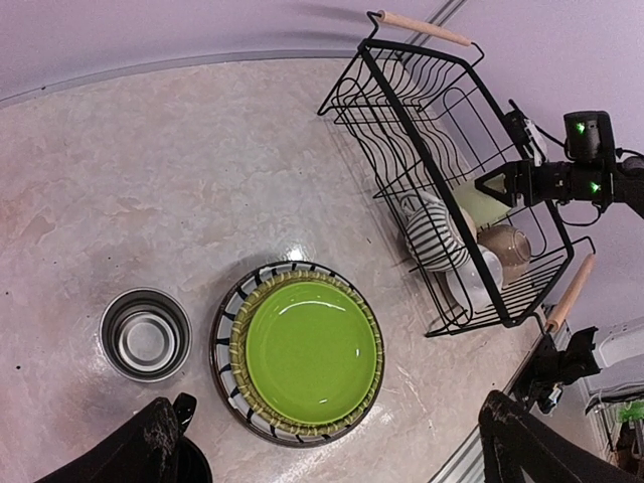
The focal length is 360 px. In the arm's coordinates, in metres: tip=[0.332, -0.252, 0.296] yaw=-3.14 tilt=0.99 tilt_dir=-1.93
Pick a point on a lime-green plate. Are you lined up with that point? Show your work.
Lime-green plate: pixel (312, 352)
Spot straight below the gripper: (194, 400)
Gap right in the image ≈ 0.117 m
Gap up in the image ≈ 0.056 m
Image right, in the arm's axes = (cos(yaw), sin(yaw)) = (cos(-3.14), sin(-3.14)) = (-1.000, -0.002)
Image up, in the arm's axes = (-sin(yaw), cos(yaw)) = (0.002, -1.000)
Move = gap right × image right + gap up × image up = 0.117 × (-1.000, -0.002) + 0.056 × (0.002, -1.000) = (-0.117, -0.056) m
Goal = tip + move = (0.332, -0.252) + (-0.117, -0.056) = (0.215, -0.308) m
Distance to move = √((-0.117)² + (-0.056)²) = 0.130 m
Lined up (within 0.02 m)? 0.130 ≥ 0.02, so no
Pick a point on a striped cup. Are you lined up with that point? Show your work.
Striped cup: pixel (435, 233)
Spot straight below the gripper: (194, 400)
Gap right in the image ≈ 0.262 m
Gap up in the image ≈ 0.202 m
Image right, in the arm's axes = (cos(yaw), sin(yaw)) = (cos(-3.14), sin(-3.14)) = (-1.000, -0.002)
Image up, in the arm's axes = (-sin(yaw), cos(yaw)) = (0.002, -1.000)
Move = gap right × image right + gap up × image up = 0.262 × (-1.000, -0.002) + 0.202 × (0.002, -1.000) = (-0.262, -0.203) m
Goal = tip + move = (0.332, -0.252) + (-0.262, -0.203) = (0.070, -0.455) m
Distance to move = √((-0.262)² + (-0.203)²) = 0.331 m
Lined up (within 0.02 m)? 0.331 ≥ 0.02, so no
